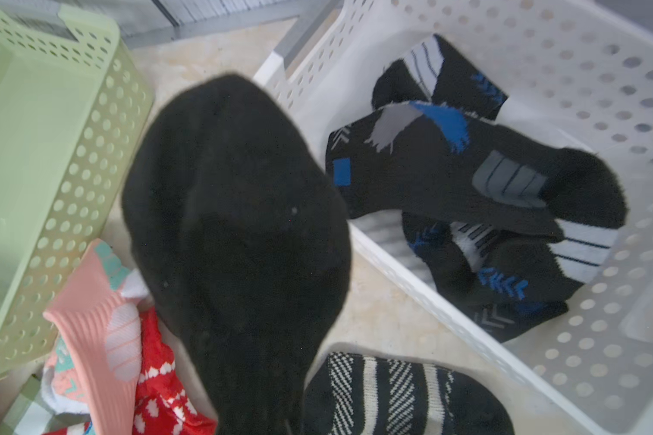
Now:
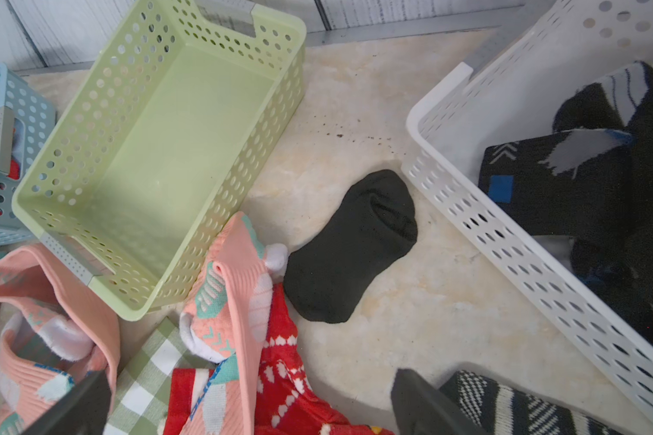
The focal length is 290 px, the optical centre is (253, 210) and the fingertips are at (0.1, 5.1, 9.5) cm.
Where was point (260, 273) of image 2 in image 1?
[115, 306]
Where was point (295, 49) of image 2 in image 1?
[112, 52]
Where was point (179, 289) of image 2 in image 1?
[35, 343]
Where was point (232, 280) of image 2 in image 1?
[69, 327]
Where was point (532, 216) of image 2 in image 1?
[366, 194]
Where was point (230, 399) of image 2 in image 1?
out of view
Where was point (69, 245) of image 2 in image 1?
out of view
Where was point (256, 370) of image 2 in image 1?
[127, 413]
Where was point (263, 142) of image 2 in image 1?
[107, 158]
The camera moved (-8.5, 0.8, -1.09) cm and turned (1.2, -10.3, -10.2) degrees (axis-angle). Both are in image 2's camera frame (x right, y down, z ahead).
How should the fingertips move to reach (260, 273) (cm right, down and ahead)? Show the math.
Match in image 1: (115, 306)
Lens distortion: small
Without the rotation = (115, 306) rotated by (-1.2, 10.3, 10.2) degrees = (160, 286)
Disparity in x = 160 − 260 = -100 px
Pixels from centre = 160 − 253 = -93 px
Depth = (focal length × move right − pixels from centre × move ahead) ÷ disparity = (290 × (-8.5) − (-93) × (-1.09)) ÷ (-100) = (-2465 − 101.37) ÷ (-100) = -2566.37 ÷ (-100) = 25.7 cm
Right of the camera ≈ 0.7 cm
Down from the camera ≈ 5.1 cm
From the fingertips = (right, down, depth) − fingertips = (0.7, 5.1, 25.7) − (0.1, 5.1, 9.5) = (0.6, 0.0, 16.2) cm
Between the fingers? no
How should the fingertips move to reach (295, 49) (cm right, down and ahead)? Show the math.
Match in image 1: (112, 52)
Lens distortion: small
Without the rotation = (112, 52) rotated by (-1.2, 10.3, 10.2) degrees = (200, 52)
Disparity in x = 200 − 295 = -95 px
Pixels from centre = 200 − 253 = -53 px
Depth = (focal length × move right − pixels from centre × move ahead) ÷ disparity = (290 × (-8.5) − (-53) × (-1.09)) ÷ (-95) = (-2465 − 57.77) ÷ (-95) = -2522.77 ÷ (-95) = 26.6 cm
Right of the camera ≈ 3.9 cm
Down from the camera ≈ -13.8 cm
From the fingertips = (right, down, depth) − fingertips = (3.9, -13.8, 26.6) − (0.1, 5.1, 9.5) = (3.8, -18.9, 17.1) cm
Between the fingers? no
